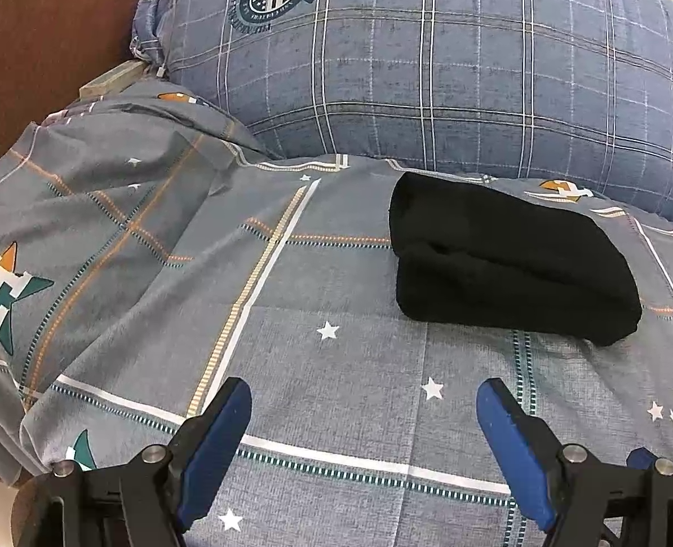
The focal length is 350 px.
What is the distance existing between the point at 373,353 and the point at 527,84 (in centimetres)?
45.7

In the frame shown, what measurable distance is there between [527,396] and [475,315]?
0.243 ft

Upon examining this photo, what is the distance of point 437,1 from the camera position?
15.06 inches

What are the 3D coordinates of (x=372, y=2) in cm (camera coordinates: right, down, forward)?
(4.4, -40.4, 40.0)

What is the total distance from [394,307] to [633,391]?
22.8 cm

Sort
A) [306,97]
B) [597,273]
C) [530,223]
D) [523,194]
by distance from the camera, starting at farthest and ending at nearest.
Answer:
[306,97] → [523,194] → [530,223] → [597,273]

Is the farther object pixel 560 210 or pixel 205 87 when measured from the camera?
pixel 205 87

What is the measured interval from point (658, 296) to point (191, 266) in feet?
1.638

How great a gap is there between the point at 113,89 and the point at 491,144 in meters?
0.624

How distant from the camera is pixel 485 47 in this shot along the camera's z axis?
1.309ft

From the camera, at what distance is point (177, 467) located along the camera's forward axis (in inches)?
2.66

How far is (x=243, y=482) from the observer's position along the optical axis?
19.6 cm

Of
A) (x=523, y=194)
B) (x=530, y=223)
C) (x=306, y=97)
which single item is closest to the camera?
(x=530, y=223)

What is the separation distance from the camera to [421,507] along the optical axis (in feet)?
0.586

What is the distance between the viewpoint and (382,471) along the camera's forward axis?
196 mm

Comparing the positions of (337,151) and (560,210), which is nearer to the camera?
(560,210)

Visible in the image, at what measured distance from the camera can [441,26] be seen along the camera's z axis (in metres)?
0.399

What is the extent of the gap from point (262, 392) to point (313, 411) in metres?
0.040

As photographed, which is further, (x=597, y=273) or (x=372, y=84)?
(x=372, y=84)

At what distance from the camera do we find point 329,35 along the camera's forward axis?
431 millimetres

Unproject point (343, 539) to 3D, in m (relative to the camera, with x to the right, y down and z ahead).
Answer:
(0.001, 0.166, 0.171)

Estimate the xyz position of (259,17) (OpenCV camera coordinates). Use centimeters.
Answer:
(-13.0, -40.5, 43.1)

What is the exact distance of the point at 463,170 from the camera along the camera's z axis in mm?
505
